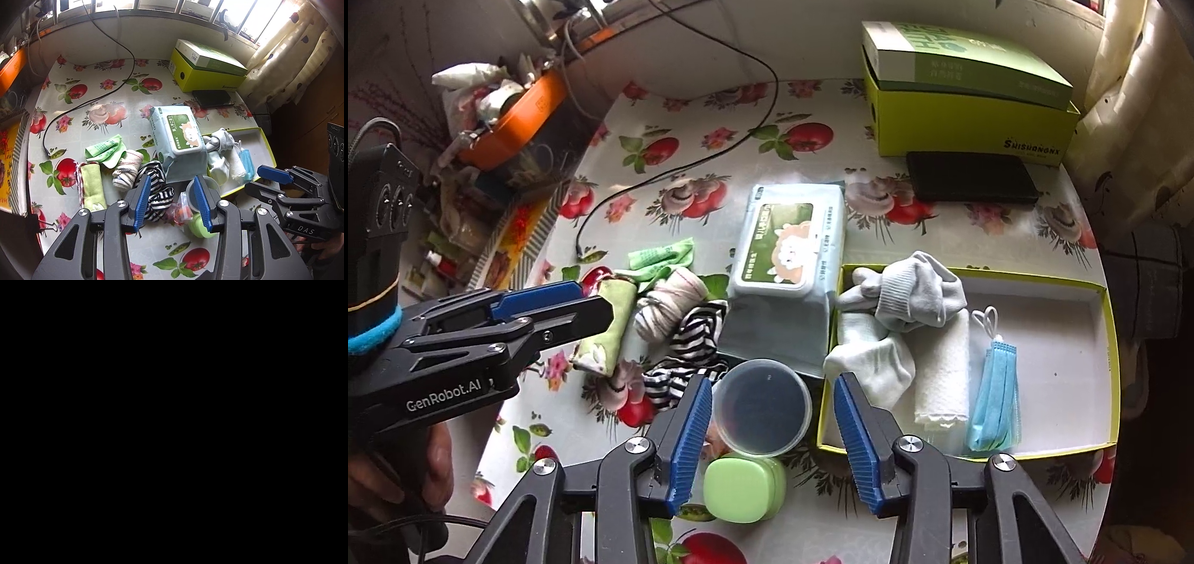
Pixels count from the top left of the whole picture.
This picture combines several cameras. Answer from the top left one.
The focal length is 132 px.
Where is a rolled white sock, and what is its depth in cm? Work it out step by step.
Position in the image: (127, 167)
Edge pixels: (115, 166), (136, 175)
Span in pixels = √((136 − 115)² + (175 − 166)²) = 23 px
Actual span ≈ 4.2 cm
Distance from the camera = focal length × actual span / span in pixels = 132 × 4.2 / 23 = 24.1 cm
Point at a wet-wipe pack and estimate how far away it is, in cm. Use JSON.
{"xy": [180, 140], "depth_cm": 25.3}
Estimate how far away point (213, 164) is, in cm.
27.1
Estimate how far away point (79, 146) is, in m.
0.260
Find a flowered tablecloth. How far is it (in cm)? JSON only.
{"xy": [120, 103], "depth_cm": 33.6}
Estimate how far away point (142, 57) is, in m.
0.429
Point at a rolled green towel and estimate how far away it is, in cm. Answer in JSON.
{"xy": [91, 183], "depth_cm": 21.1}
